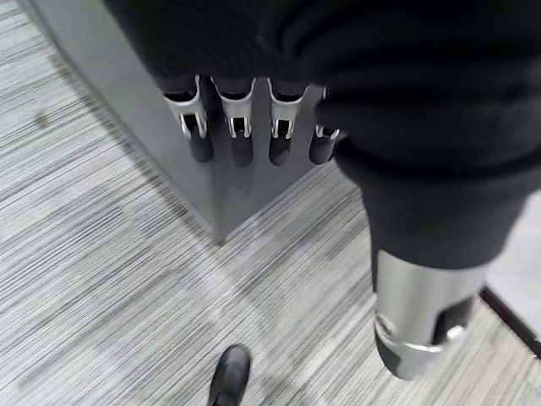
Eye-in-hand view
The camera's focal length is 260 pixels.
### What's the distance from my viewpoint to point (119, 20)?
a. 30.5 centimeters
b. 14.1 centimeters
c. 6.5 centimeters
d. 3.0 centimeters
c

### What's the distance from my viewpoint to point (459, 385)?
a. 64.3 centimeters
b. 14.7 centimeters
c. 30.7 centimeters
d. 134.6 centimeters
a

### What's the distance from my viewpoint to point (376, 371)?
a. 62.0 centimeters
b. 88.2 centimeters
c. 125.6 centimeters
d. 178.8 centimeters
a

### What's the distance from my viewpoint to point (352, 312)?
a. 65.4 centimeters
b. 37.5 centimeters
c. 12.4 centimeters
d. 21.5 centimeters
a

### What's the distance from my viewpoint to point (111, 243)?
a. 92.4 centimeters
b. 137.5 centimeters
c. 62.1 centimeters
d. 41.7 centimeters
c

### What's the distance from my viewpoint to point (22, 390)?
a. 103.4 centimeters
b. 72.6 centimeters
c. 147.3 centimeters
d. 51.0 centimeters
d

